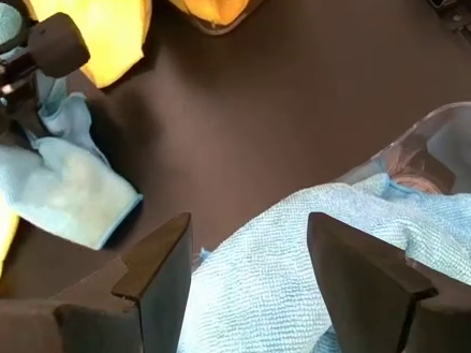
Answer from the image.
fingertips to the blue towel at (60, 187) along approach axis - 17.9 cm
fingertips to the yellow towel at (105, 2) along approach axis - 29.6 cm
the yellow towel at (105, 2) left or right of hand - Left
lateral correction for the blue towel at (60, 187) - Left
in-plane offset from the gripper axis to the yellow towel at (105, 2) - 12.8 cm left / 10.0 cm up
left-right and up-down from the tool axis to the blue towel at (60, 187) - 14.8 cm left / 5.7 cm down
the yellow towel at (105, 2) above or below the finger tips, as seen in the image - Above
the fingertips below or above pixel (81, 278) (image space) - Above
